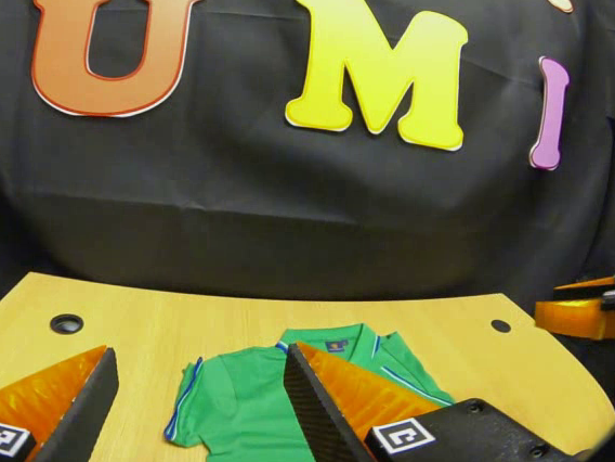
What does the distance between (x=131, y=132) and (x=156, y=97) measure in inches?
2.89

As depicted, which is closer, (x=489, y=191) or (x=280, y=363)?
(x=280, y=363)

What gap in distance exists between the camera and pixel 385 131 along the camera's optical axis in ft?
1.802

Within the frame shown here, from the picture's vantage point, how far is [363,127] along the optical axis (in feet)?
1.766

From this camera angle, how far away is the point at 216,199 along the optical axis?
1.700 feet

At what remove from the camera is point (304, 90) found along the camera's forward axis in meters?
0.495

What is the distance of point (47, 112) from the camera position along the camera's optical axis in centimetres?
39.5

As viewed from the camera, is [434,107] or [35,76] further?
[434,107]

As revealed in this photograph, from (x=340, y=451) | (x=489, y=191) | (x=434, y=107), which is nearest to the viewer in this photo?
(x=340, y=451)

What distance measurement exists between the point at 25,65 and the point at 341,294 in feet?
2.393

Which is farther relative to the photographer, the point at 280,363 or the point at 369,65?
the point at 369,65

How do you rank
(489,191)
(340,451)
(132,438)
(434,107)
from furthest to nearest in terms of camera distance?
(489,191) → (434,107) → (132,438) → (340,451)

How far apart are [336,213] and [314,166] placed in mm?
95

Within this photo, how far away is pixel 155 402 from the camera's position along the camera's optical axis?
0.317 m

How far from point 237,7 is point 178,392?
619mm

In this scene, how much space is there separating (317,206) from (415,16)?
434 mm

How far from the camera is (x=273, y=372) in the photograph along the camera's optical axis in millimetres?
412

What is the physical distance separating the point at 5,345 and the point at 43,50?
1.713ft

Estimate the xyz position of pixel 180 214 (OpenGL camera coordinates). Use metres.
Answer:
(-0.197, 0.029, -0.512)

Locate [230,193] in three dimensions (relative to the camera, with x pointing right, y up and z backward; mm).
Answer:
(-118, 65, -521)

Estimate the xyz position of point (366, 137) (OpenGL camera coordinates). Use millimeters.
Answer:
(103, 168, -545)

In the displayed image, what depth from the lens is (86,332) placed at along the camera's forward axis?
15.38 inches

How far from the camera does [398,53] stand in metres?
0.507
